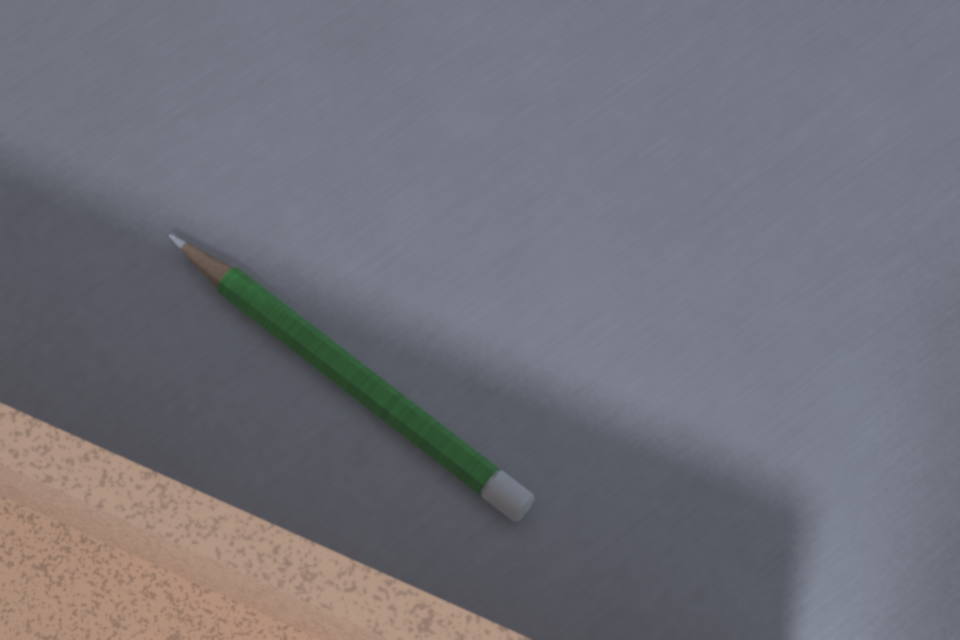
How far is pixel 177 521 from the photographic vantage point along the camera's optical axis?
1.441ft

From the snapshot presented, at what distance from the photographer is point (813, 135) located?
0.591 metres

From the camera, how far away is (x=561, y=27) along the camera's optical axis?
602 millimetres

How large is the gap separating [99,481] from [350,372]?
0.133 meters

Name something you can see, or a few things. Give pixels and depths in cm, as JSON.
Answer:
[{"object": "pencil", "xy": [363, 384], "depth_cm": 56.2}]

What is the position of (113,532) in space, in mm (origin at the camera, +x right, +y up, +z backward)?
(-97, -56, -498)

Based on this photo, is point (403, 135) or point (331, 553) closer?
point (331, 553)

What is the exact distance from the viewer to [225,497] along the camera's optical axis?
1.845 feet

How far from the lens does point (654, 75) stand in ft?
1.960

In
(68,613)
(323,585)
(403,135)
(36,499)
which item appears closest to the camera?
(323,585)

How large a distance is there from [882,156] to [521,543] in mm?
167

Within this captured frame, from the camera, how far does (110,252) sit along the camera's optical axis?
22.97 inches

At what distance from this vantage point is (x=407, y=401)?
0.562m

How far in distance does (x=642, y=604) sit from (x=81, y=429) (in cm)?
17.7

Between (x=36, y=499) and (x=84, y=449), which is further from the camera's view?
(x=36, y=499)

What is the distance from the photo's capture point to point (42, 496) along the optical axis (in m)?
0.486

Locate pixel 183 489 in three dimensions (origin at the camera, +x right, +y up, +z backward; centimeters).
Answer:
(-7.0, -4.0, -44.1)

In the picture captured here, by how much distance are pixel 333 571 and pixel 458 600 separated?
123 millimetres
